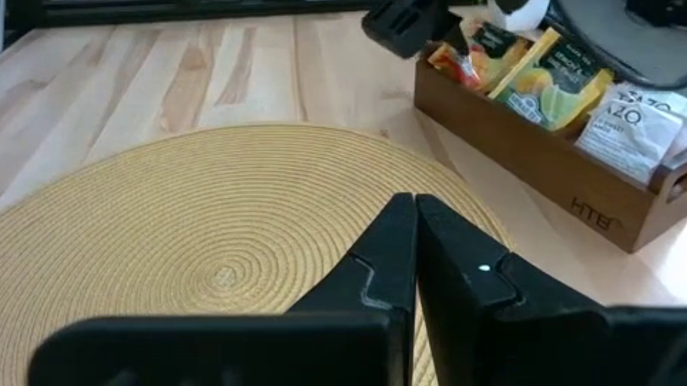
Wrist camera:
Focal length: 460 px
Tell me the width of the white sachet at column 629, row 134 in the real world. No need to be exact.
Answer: Around 5 centimeters, I'd say.
